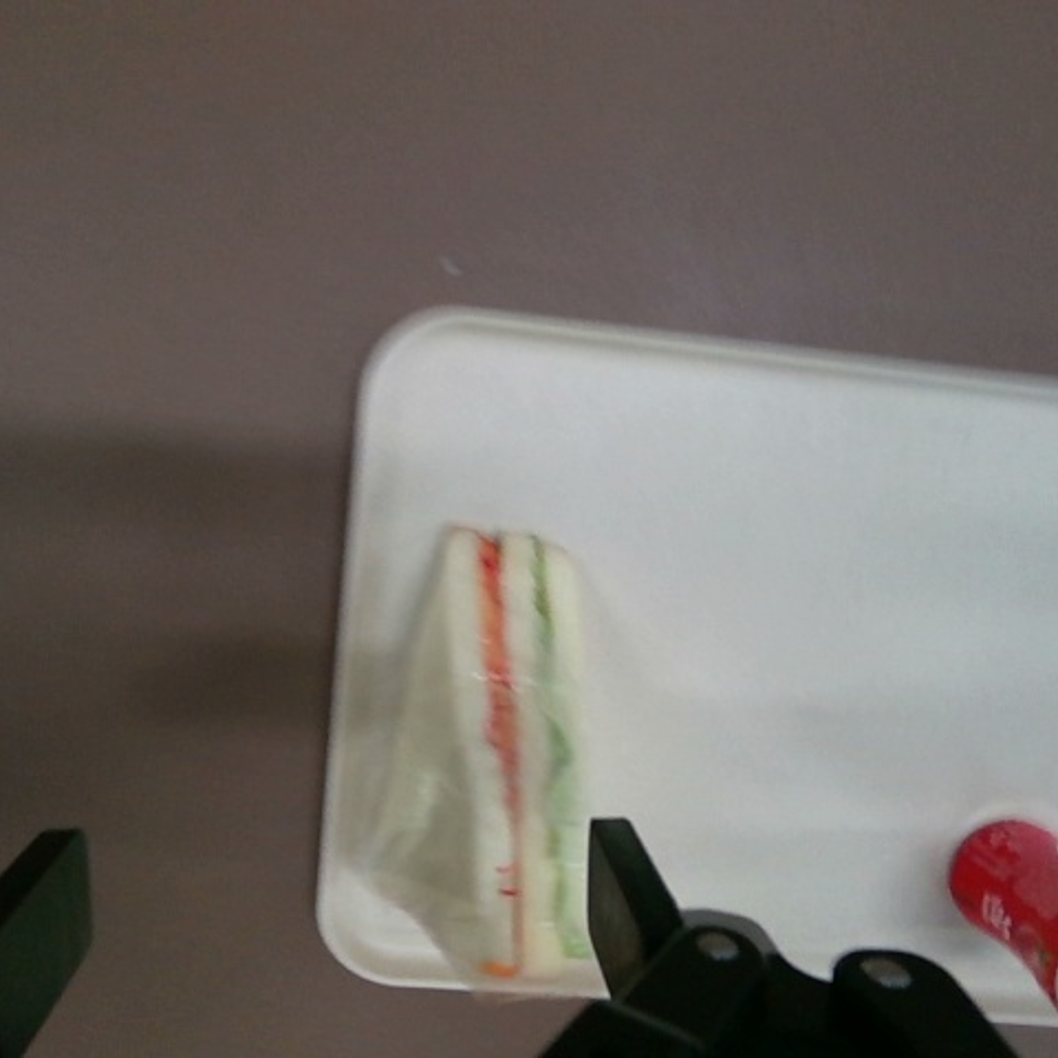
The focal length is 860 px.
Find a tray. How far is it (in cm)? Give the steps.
Position in the image: (871, 578)
Edges: (739, 912), (773, 346)
Apparent size = √((773 - 739)² + (912 - 346)²) = 567 px
Physical size ≈ 23.4 cm
Distance = focal length · physical size / apparent size = 860 · 23.4 / 567 = 35.5 cm
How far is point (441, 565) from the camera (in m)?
0.330
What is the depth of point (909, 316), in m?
0.328
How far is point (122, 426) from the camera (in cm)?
31.8
